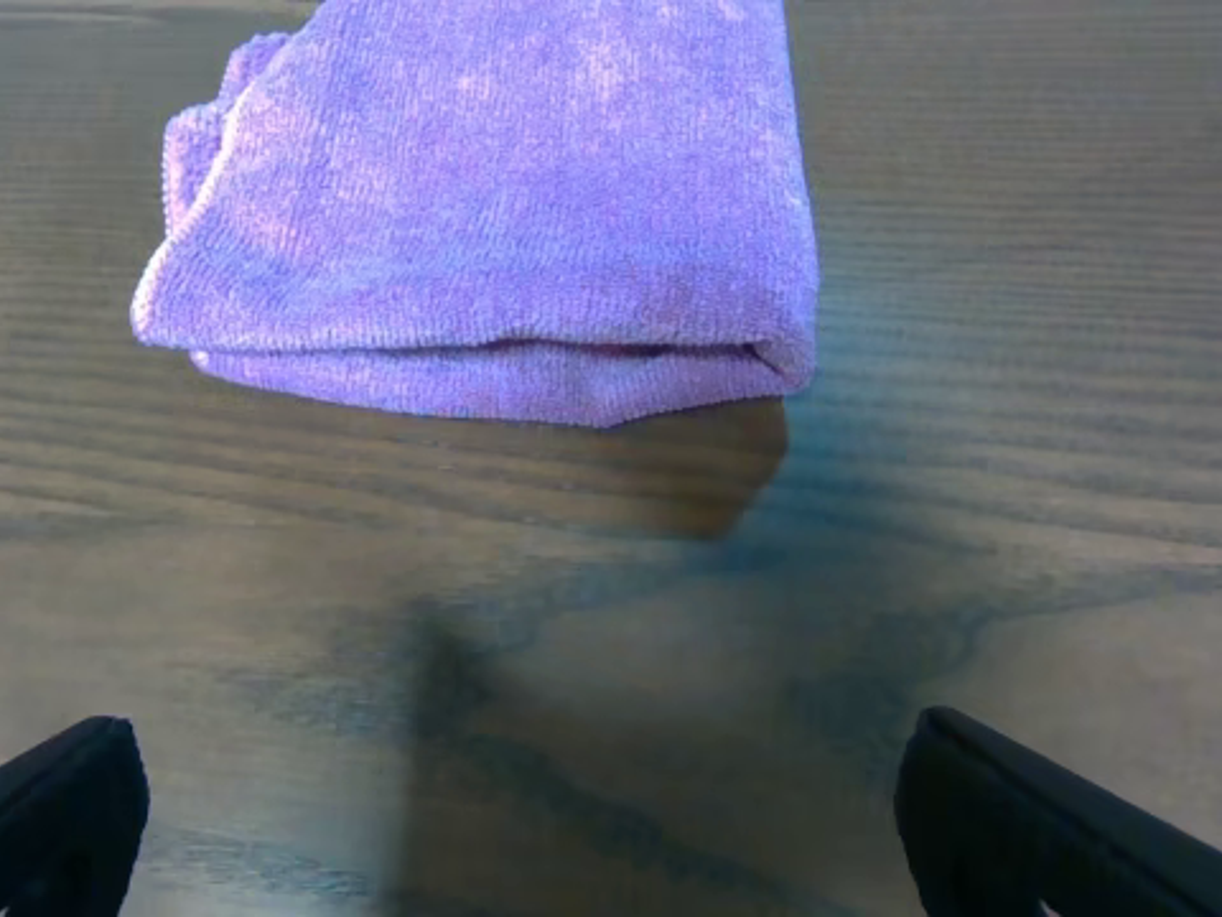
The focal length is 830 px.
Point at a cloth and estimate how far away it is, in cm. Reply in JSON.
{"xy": [490, 227], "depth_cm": 18.2}
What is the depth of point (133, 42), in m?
0.281
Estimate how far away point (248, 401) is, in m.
0.212
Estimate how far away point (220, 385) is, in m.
0.215
